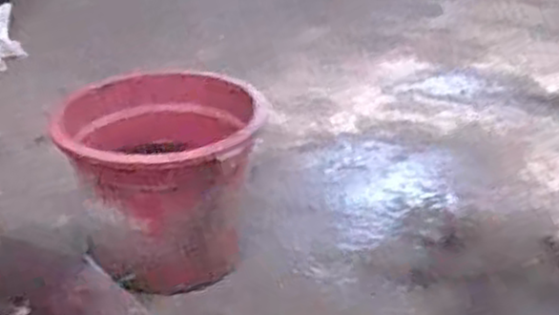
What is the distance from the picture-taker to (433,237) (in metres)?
1.139

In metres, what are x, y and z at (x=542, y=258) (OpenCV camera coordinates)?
(0.354, 0.139, 1.096)

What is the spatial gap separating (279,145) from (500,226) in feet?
1.342

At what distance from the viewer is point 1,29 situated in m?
1.986

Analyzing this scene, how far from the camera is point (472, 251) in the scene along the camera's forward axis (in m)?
1.107

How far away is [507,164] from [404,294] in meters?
0.459

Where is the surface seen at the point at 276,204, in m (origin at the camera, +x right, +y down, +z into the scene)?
(-0.007, 0.073, 1.168)

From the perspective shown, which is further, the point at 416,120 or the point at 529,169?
the point at 416,120

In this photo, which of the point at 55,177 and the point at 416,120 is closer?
the point at 55,177

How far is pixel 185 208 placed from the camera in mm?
920

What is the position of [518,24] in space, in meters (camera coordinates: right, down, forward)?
(0.605, -0.342, 2.067)

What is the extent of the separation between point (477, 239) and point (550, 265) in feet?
0.335

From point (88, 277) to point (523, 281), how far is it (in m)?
0.602

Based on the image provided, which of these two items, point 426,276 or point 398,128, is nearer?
point 426,276

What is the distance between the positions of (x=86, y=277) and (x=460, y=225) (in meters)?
0.642

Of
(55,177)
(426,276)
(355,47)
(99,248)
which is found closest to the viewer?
(99,248)

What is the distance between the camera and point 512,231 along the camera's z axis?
1.168 m

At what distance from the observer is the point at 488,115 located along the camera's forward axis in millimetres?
1554

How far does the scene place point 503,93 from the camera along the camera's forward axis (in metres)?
1.665

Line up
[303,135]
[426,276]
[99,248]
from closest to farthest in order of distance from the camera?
[99,248], [426,276], [303,135]

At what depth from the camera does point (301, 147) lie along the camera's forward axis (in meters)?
1.395

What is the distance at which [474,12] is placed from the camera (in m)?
2.177

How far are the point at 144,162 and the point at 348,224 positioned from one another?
0.391 metres
